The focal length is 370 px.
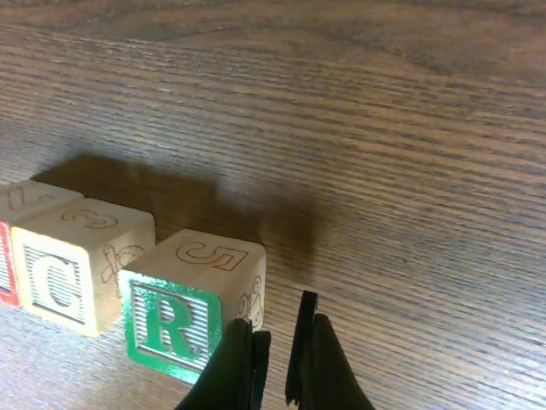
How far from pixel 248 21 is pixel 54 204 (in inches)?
3.35

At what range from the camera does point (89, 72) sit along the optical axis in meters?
0.11

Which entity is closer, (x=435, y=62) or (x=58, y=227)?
(x=435, y=62)

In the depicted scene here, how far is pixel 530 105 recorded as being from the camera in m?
0.08

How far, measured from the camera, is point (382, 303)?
4.13 inches

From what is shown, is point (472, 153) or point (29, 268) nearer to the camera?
point (472, 153)

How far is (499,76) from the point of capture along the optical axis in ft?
0.26

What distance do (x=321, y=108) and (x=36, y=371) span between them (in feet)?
0.61

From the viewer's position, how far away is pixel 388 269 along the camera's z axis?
101 mm

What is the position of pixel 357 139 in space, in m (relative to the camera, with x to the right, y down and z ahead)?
(0.021, -0.016, 0.094)

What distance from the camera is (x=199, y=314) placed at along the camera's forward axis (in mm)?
88

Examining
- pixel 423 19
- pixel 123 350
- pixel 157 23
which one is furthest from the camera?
pixel 123 350

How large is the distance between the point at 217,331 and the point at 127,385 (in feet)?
0.31

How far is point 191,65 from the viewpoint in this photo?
0.336 ft

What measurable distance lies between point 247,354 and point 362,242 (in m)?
0.05

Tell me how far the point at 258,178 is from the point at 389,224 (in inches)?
1.48

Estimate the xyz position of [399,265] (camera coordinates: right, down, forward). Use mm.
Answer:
(34, 16, 100)

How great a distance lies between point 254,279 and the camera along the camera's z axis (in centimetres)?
10.3

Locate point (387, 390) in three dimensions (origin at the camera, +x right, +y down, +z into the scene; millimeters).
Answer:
(35, 56, 113)

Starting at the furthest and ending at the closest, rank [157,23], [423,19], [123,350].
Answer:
[123,350]
[157,23]
[423,19]

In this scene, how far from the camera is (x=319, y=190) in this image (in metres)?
0.10

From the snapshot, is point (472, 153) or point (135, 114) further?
point (135, 114)

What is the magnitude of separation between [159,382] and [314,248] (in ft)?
0.30
